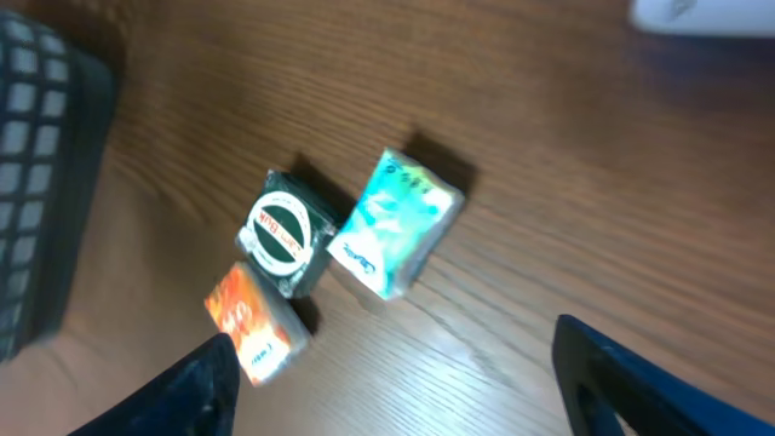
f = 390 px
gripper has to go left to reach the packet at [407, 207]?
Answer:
no
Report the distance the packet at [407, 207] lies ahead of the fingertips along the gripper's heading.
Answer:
about 0.124 meters
